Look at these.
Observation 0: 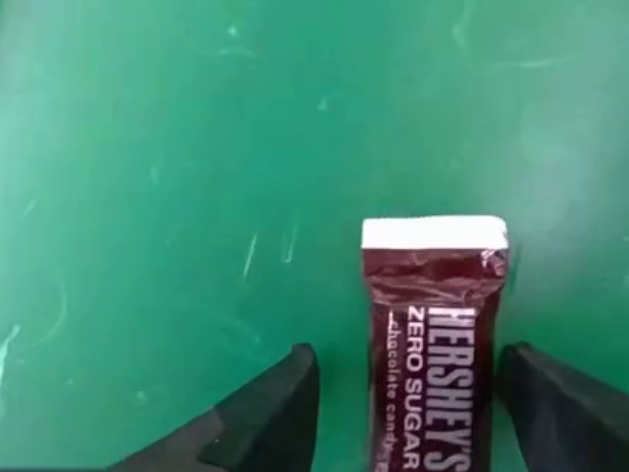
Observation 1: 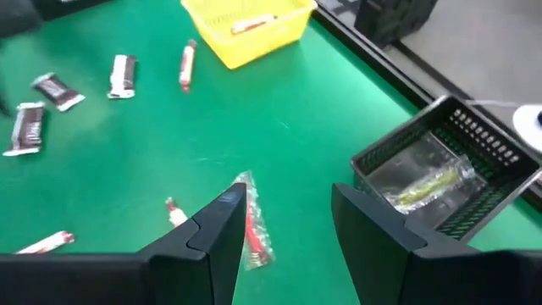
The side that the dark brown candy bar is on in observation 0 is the right.
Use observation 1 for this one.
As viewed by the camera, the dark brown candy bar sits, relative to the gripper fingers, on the left.
